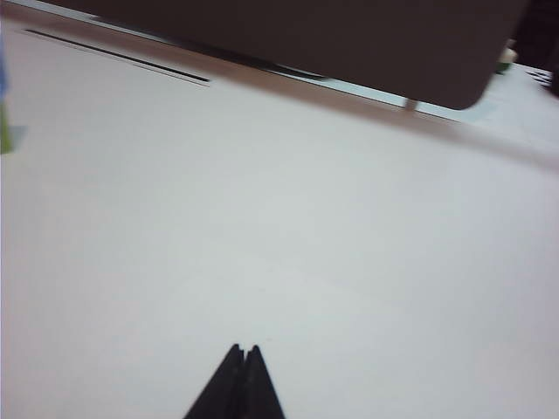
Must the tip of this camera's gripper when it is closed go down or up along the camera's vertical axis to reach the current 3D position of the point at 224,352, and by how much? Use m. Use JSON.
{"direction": "down", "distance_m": 0.051}

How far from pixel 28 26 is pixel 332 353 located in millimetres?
826

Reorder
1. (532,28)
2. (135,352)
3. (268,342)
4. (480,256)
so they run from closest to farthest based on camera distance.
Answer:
(135,352) < (268,342) < (480,256) < (532,28)

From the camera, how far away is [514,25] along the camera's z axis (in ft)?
1.853

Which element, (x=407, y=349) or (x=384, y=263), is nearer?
(x=407, y=349)

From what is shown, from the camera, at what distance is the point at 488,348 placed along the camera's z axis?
0.280 meters

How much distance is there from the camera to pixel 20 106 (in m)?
0.467

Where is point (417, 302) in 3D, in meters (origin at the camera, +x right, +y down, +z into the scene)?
(0.102, 0.072, 0.306)

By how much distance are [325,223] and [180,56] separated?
51.8cm

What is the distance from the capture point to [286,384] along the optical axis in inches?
9.17

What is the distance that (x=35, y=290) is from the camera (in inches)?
10.19

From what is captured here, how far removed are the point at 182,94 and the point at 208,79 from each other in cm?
8.5

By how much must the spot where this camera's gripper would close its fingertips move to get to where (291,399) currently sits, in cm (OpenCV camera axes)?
(1.3, 7.1, 13.0)

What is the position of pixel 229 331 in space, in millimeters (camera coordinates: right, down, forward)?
(-36, 79, 257)

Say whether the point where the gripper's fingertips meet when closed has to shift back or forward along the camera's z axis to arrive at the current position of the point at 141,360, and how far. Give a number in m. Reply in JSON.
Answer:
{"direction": "forward", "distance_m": 0.134}

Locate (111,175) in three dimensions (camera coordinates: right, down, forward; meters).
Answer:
(-0.166, -0.032, 0.381)

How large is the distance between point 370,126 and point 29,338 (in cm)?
50.4

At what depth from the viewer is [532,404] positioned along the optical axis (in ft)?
0.814

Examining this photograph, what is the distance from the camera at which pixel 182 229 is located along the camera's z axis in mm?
333

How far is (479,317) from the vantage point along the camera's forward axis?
0.997ft

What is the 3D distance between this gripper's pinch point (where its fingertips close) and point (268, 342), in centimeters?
16.6

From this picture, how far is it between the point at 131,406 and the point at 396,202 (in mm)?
316

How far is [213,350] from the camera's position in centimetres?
24.3

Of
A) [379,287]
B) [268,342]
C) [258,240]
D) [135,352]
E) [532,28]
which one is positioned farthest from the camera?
[532,28]

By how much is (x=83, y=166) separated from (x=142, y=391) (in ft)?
0.823

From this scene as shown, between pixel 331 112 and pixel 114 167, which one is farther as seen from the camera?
pixel 331 112

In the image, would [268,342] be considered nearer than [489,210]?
Yes
